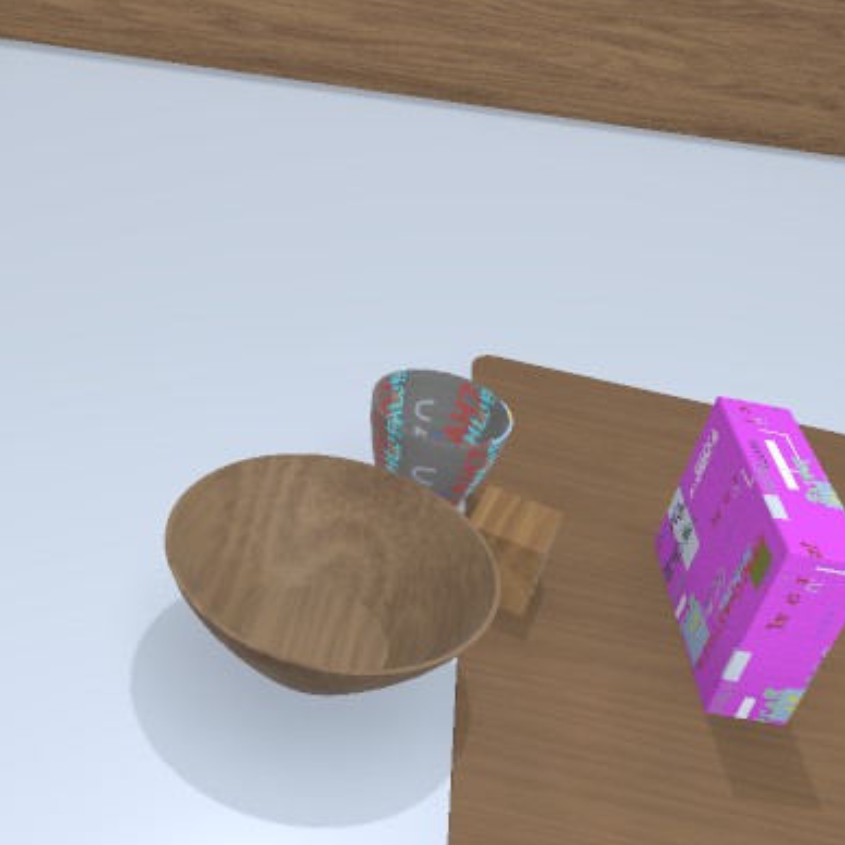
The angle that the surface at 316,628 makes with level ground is 0 degrees.
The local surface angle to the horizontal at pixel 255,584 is 47 degrees.
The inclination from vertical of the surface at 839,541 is 90 degrees.
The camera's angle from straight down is 59 degrees.
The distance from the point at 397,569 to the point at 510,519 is 6 centimetres.
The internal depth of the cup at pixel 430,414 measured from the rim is 4 centimetres.
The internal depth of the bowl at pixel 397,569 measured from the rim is 5 centimetres.
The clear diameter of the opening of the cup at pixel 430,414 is 7 centimetres.
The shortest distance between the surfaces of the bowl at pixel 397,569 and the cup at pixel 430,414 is 3 centimetres.
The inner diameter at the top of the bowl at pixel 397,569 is 13 centimetres.
